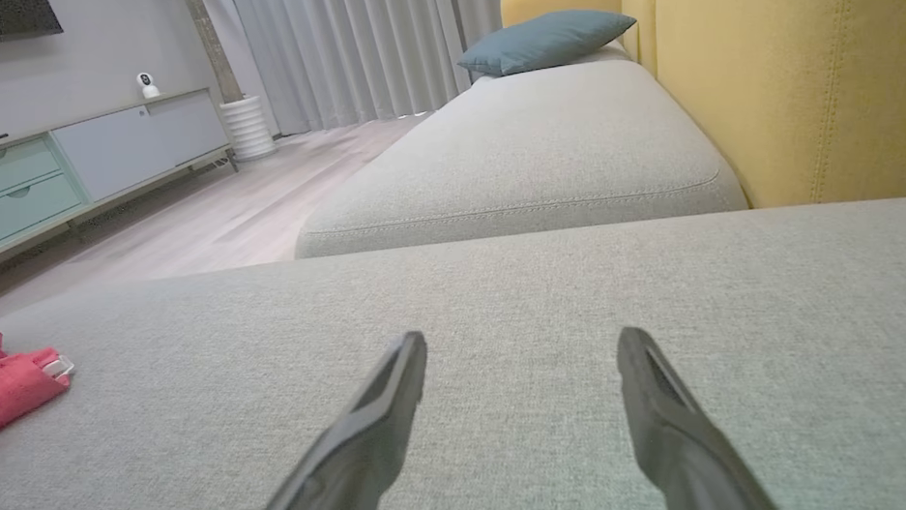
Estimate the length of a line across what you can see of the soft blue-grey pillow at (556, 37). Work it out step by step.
Real size ~ 55.9 cm
Endpoints: (466, 68), (625, 15)
Apparent size = sqrt((625 - 466)**2 + (68 - 15)**2) = 168 px
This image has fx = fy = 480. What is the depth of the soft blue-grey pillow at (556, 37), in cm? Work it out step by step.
Distance from the camera = focal length * real size / apparent size = 480 * 55.9 / 168 = 159.7 cm
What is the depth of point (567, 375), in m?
0.195
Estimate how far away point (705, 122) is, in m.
0.721
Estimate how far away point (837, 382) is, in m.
0.169
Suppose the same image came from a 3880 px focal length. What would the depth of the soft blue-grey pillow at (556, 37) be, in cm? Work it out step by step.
Distance from the camera = focal length * real size / apparent size = 3880 * 55.9 / 168 = 1291.0 cm
